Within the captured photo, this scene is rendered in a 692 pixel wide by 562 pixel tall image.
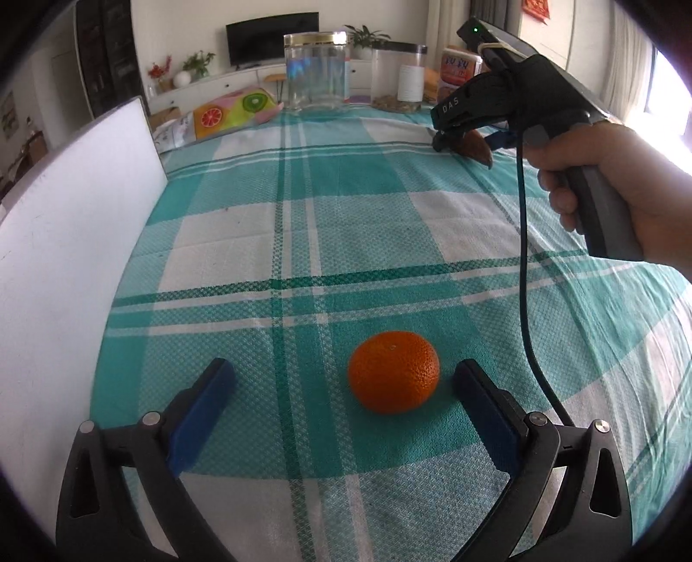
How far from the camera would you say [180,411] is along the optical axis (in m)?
0.067

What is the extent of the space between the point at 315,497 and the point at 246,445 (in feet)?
0.116

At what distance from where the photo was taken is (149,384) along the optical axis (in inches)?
4.02

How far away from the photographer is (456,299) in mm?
135

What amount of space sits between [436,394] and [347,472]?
0.165ft

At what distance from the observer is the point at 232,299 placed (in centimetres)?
13.4

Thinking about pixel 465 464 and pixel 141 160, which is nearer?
pixel 465 464

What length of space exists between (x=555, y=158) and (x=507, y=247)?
0.075 metres

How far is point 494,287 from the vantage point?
139mm

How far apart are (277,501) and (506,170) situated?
339 mm

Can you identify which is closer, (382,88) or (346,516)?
(346,516)

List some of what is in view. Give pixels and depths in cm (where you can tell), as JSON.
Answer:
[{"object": "brown sweet potato", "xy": [475, 146], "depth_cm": 22.6}, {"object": "checked cloth", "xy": [302, 216], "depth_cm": 17.5}, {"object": "white board", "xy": [73, 207]}, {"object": "orange", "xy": [393, 371], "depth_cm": 8.7}]

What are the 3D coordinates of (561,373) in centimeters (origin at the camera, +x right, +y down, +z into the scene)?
(12.0, 4.8, 10.4)

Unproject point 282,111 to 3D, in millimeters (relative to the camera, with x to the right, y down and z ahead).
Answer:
(-87, -255, 322)

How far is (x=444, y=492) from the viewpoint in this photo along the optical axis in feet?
0.258

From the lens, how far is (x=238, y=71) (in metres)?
1.708

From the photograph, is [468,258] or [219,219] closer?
[468,258]

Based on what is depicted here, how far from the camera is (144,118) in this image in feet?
0.494
